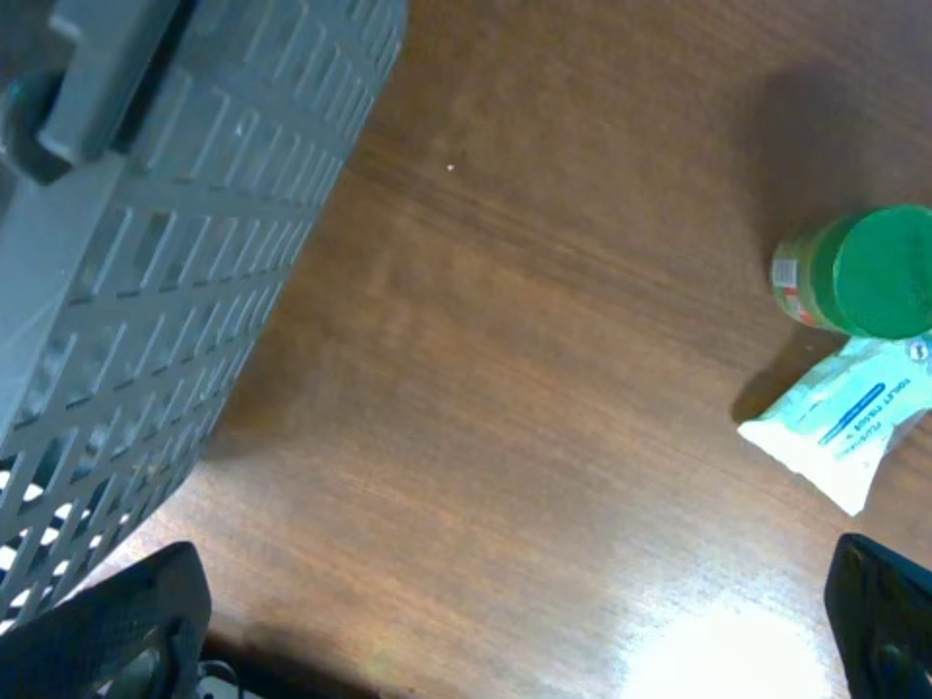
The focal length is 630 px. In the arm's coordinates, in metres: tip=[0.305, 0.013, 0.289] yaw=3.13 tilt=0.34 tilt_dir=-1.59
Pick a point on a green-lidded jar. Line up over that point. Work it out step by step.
Green-lidded jar: pixel (866, 274)
Spot straight below the gripper: (521, 351)
Gap right in the picture ≈ 0.166 m
Gap up in the picture ≈ 0.049 m
Picture right, in the arm's axes = (cos(yaw), sin(yaw)) = (cos(3.13), sin(3.13)) = (-1.000, 0.012)
Picture up, in the arm's axes = (-sin(yaw), cos(yaw)) = (-0.012, -1.000)
Move = gap right * picture right + gap up * picture up = 0.166 * (-1.000, 0.012) + 0.049 * (-0.012, -1.000) = (-0.167, -0.047) m
Goal = tip + move = (0.305, 0.013) + (-0.167, -0.047) = (0.138, -0.034) m
Length of the move = sqrt((-0.167)^2 + (-0.047)^2) = 0.173 m
Lined up before moving (within 0.02 m)? 0.173 >= 0.02, so no
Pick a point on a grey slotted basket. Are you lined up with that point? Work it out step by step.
Grey slotted basket: pixel (146, 249)
Spot straight below the gripper: (521, 351)
Gap right in the picture ≈ -0.110 m
Gap up in the picture ≈ 0.053 m
Picture right, in the arm's axes = (cos(yaw), sin(yaw)) = (cos(3.13), sin(3.13)) = (-1.000, 0.012)
Picture up, in the arm's axes = (-sin(yaw), cos(yaw)) = (-0.012, -1.000)
Move = gap right * picture right + gap up * picture up = -0.110 * (-1.000, 0.012) + 0.053 * (-0.012, -1.000) = (0.109, -0.054) m
Goal = tip + move = (0.305, 0.013) + (0.109, -0.054) = (0.414, -0.041) m
Length of the move = sqrt(0.109^2 + (-0.054)^2) = 0.122 m
Lined up (within 0.02 m)? 0.122 >= 0.02, so no
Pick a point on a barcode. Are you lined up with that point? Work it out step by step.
Barcode: pixel (785, 265)
Spot straight below the gripper: (521, 351)
Gap right in the picture ≈ 0.150 m
Gap up in the picture ≈ 0.055 m
Picture right, in the arm's axes = (cos(yaw), sin(yaw)) = (cos(3.13), sin(3.13)) = (-1.000, 0.012)
Picture up, in the arm's axes = (-sin(yaw), cos(yaw)) = (-0.012, -1.000)
Move = gap right * picture right + gap up * picture up = 0.150 * (-1.000, 0.012) + 0.055 * (-0.012, -1.000) = (-0.151, -0.053) m
Goal = tip + move = (0.305, 0.013) + (-0.151, -0.053) = (0.154, -0.040) m
Length of the move = sqrt((-0.151)^2 + (-0.053)^2) = 0.160 m
Lined up (within 0.02 m)? 0.160 >= 0.02, so no
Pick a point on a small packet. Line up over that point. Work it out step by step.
Small packet: pixel (863, 397)
Spot straight below the gripper: (521, 351)
Gap right in the picture ≈ 0.194 m
Gap up in the picture ≈ -0.020 m
Picture right, in the arm's axes = (cos(yaw), sin(yaw)) = (cos(3.13), sin(3.13)) = (-1.000, 0.012)
Picture up, in the arm's axes = (-sin(yaw), cos(yaw)) = (-0.012, -1.000)
Move = gap right * picture right + gap up * picture up = 0.194 * (-1.000, 0.012) + (-0.020) * (-0.012, -1.000) = (-0.194, 0.022) m
Goal = tip + move = (0.305, 0.013) + (-0.194, 0.022) = (0.111, 0.035) m
Length of the move = sqrt((-0.194)^2 + 0.022^2) = 0.195 m
Lined up before moving (within 0.02 m)? 0.195 >= 0.02, so no
